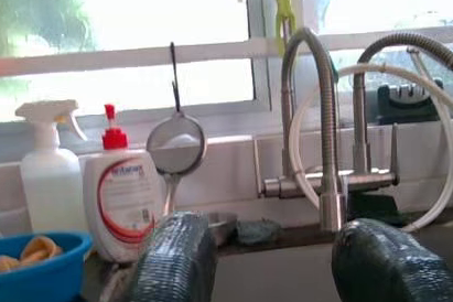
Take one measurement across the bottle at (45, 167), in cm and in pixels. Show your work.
Actual span ~ 6.8 cm
Edges: (20, 169), (78, 165)
Span in the image = sqrt((78 - 20)**2 + (169 - 165)**2) = 58 px
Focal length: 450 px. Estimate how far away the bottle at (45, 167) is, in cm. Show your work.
Depth = focal length * actual span / span in the image = 450 * 6.8 / 58 = 52.8 cm
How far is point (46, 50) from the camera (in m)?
0.635
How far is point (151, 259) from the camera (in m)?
0.075
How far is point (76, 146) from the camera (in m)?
0.548
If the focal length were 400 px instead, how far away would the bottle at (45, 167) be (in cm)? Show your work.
Depth = focal length * actual span / span in the image = 400 * 6.8 / 58 = 46.9 cm
